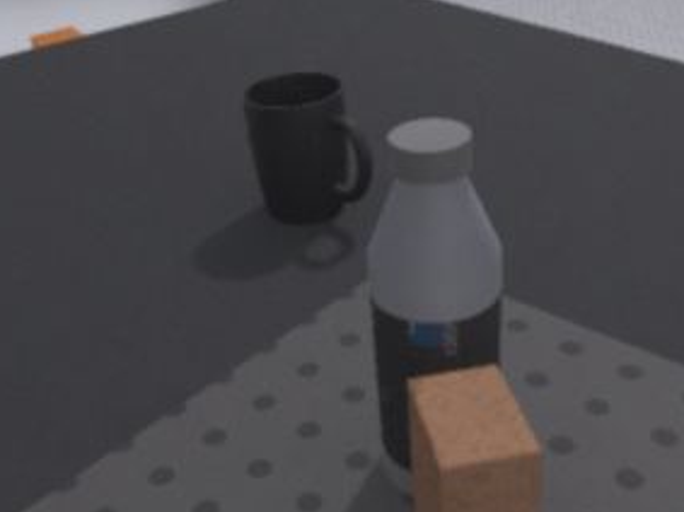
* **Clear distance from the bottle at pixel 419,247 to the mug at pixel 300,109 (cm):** 19 centimeters
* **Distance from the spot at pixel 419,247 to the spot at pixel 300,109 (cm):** 26 centimeters
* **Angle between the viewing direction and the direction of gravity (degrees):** 59°
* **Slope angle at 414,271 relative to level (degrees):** 68°
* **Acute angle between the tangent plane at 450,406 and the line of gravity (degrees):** 90°
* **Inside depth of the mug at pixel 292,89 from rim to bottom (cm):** 8 centimeters
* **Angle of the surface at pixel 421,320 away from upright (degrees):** 0°
